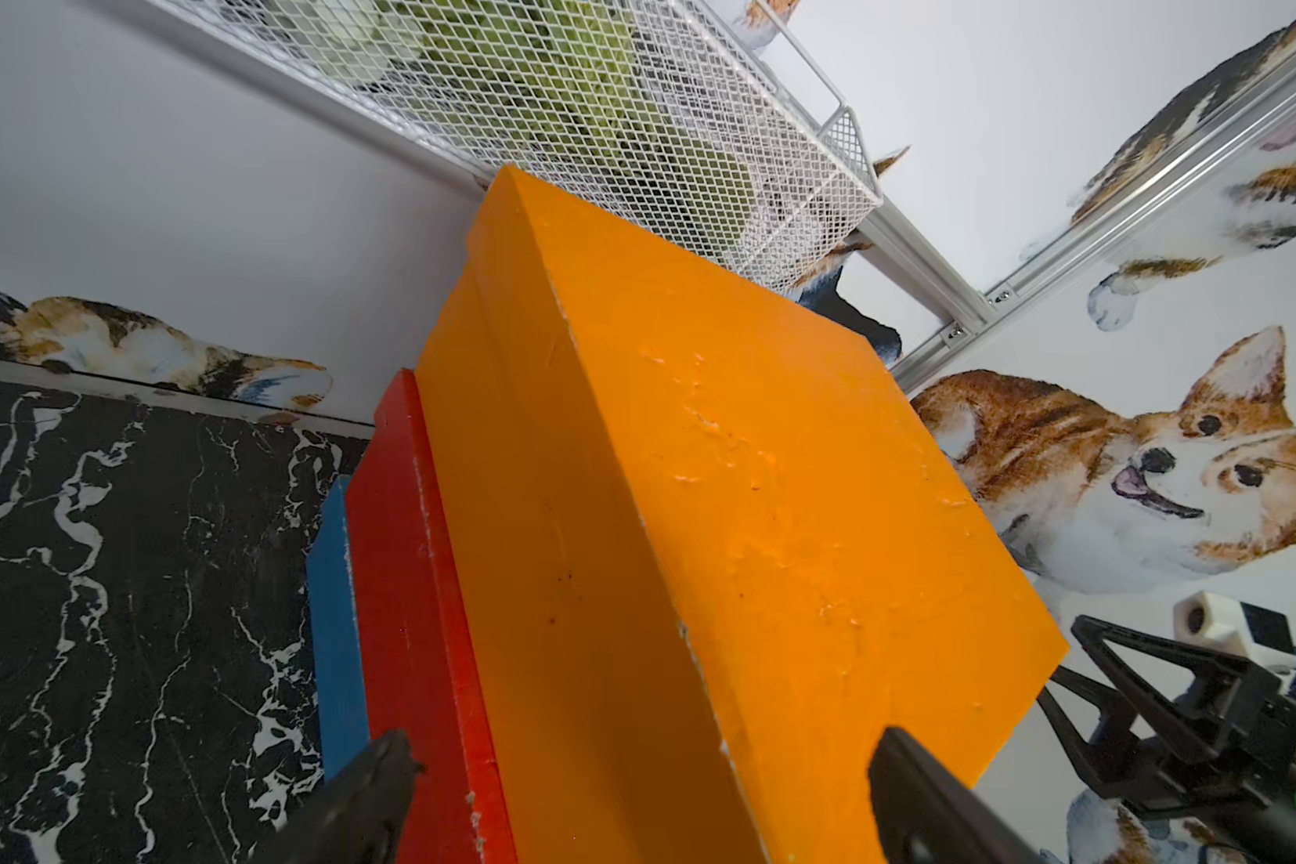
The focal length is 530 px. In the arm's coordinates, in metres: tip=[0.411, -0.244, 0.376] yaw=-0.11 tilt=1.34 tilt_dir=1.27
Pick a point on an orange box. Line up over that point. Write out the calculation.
Orange box: pixel (744, 585)
Spot straight below the gripper: (615, 771)
Gap right in the image ≈ 0.041 m
Gap up in the image ≈ 0.053 m
Image right, in the arm's axes = (cos(yaw), sin(yaw)) = (cos(-0.11), sin(-0.11)) = (0.994, -0.110)
Image up, in the arm's axes = (-sin(yaw), cos(yaw)) = (0.110, 0.994)
Move = gap right × image right + gap up × image up = 0.041 × (0.994, -0.110) + 0.053 × (0.110, 0.994) = (0.047, 0.048) m
Target = tip + move = (0.411, -0.244) + (0.047, 0.048) = (0.458, -0.196) m
Distance to move = √(0.047² + 0.048²) = 0.067 m
Lined up before moving (within 0.02 m)? 0.067 ≥ 0.02, so no
